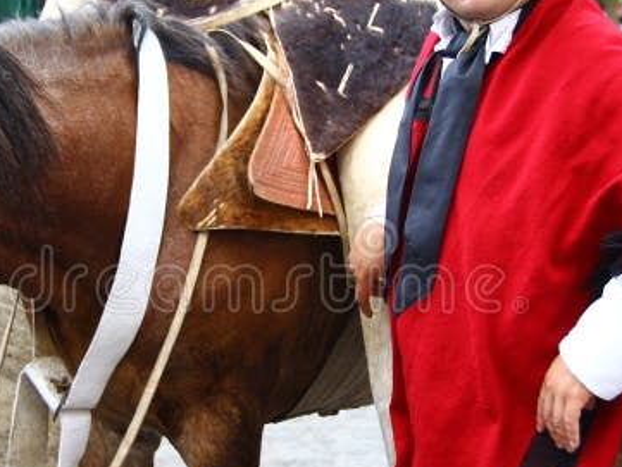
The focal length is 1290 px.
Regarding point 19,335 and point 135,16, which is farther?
point 19,335

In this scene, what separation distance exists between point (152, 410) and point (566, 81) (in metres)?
1.22

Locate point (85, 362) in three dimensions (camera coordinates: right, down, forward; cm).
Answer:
(-46, 26, 261)

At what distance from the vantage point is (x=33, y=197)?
253 centimetres

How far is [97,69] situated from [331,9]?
62 centimetres

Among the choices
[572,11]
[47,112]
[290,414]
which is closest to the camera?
[572,11]

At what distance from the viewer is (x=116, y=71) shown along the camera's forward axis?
2.65 meters

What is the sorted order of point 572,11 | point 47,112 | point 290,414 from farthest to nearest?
point 290,414, point 47,112, point 572,11

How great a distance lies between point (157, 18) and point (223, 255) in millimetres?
525

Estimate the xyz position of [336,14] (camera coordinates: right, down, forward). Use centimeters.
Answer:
(6, -50, 297)

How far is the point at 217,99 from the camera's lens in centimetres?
277

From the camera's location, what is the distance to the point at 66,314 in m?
2.71

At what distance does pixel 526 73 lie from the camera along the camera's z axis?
6.91ft

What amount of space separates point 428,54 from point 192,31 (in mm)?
551

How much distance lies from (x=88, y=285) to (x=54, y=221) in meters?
0.17

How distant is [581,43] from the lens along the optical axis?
2.08m

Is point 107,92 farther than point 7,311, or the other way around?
point 7,311

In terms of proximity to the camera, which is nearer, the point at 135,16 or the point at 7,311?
the point at 135,16

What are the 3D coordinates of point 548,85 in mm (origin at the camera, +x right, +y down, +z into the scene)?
(377, -235, 2068)

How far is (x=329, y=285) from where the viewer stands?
288 cm

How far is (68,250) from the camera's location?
263 cm

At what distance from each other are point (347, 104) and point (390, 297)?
0.56 m

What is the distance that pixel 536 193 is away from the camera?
2.02 meters
